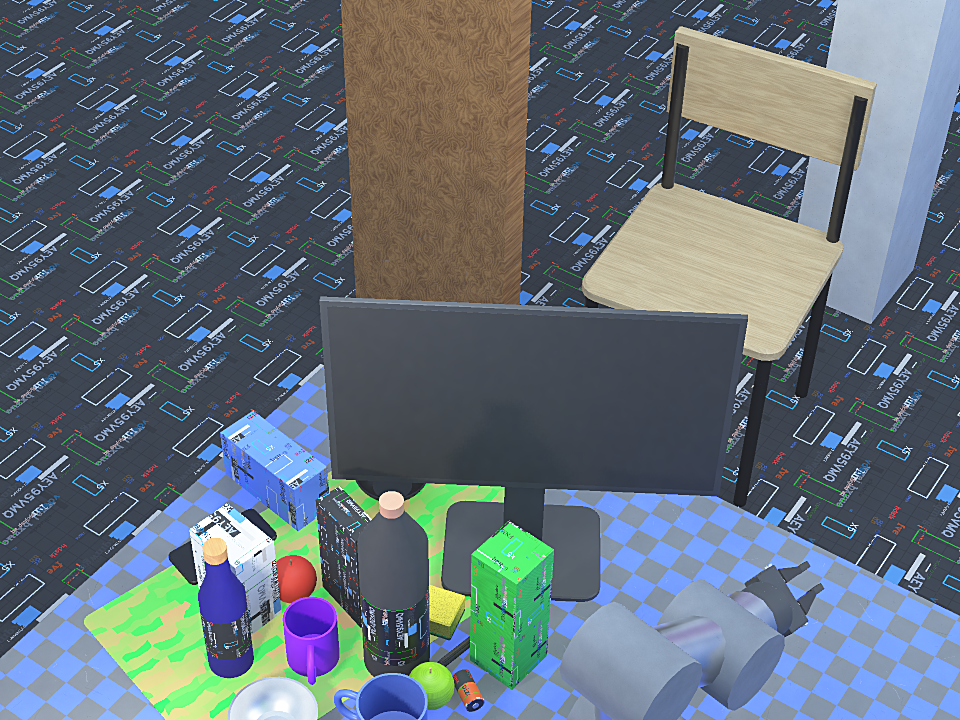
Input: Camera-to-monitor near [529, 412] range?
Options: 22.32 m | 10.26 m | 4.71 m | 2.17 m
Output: 2.17 m
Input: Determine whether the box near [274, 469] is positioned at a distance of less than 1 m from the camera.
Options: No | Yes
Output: No
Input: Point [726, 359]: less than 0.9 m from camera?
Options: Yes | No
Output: No
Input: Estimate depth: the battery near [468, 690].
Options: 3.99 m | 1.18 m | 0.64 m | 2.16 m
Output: 2.16 m
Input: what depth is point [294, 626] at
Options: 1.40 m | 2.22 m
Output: 2.22 m
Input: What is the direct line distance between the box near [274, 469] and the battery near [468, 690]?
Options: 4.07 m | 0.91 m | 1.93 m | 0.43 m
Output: 0.43 m
